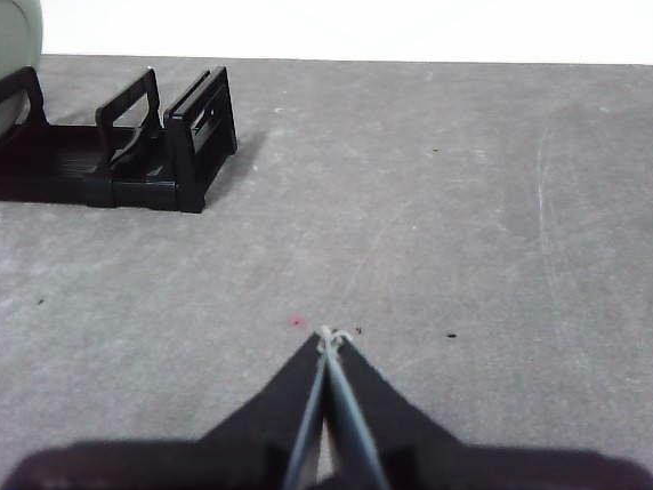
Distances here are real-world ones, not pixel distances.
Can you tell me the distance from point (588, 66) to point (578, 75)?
1.83 inches

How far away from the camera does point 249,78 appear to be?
669mm

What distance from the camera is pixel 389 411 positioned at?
0.292 ft

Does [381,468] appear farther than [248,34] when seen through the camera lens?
No

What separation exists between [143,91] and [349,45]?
0.36m

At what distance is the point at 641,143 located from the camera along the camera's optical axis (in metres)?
0.49

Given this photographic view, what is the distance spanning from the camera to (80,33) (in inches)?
29.45

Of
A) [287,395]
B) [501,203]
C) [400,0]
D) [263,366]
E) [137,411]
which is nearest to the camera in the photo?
[287,395]

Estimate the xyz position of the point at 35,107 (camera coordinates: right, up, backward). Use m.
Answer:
(-0.266, 0.126, -0.477)

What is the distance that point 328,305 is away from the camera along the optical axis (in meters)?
0.31

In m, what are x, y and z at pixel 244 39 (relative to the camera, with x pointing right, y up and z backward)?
(-0.115, 0.289, -0.728)

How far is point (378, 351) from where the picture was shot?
0.929 feet

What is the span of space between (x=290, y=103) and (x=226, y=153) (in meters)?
0.15

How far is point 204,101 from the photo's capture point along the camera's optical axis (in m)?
0.41

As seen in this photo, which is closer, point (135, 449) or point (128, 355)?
point (135, 449)

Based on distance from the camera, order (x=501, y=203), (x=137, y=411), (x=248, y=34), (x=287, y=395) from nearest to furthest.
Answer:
(x=287, y=395)
(x=137, y=411)
(x=501, y=203)
(x=248, y=34)

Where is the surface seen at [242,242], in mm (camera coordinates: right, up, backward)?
(-60, 2, -369)

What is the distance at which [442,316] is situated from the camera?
0.30m

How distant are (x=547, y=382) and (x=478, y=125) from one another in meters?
0.33

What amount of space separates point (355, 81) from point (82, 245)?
40.6 cm

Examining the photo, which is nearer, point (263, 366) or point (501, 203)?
point (263, 366)

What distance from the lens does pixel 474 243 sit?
36.2 centimetres

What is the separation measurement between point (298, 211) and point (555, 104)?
0.35 m
